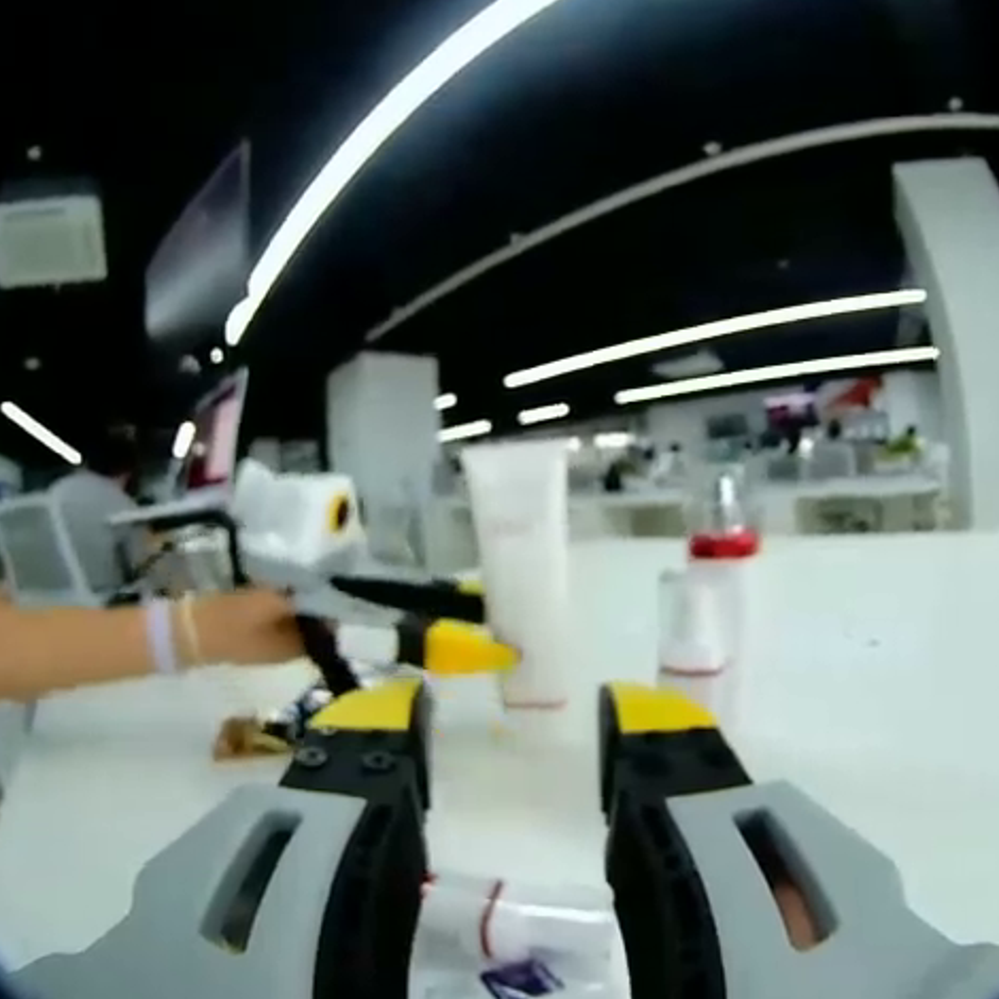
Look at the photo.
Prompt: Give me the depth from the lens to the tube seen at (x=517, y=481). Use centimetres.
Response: Approximately 25.6 centimeters

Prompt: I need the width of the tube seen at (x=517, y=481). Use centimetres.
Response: Approximately 4.8 centimeters

